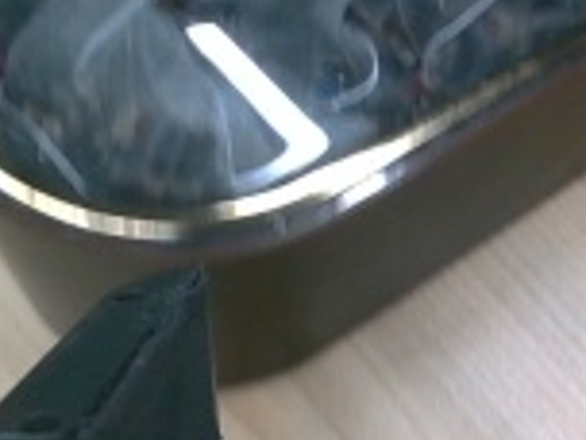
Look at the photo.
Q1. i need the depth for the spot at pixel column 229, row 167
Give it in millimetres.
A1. 144 millimetres.

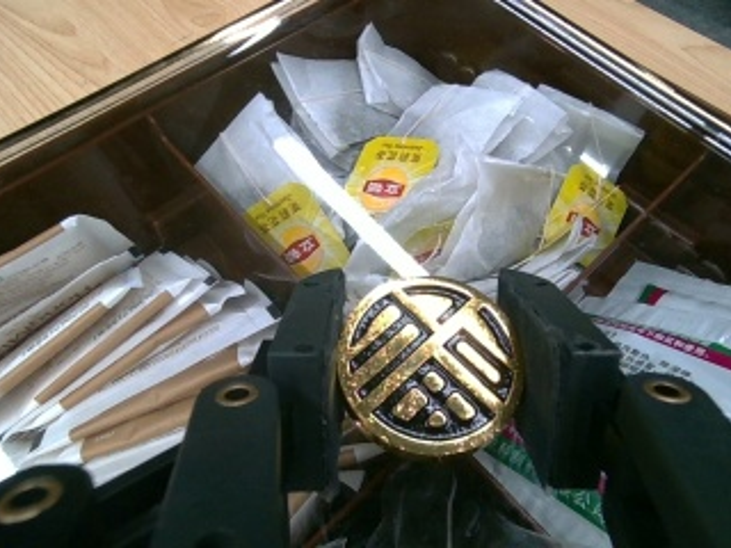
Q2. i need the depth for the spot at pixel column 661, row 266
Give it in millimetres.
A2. 181 millimetres.

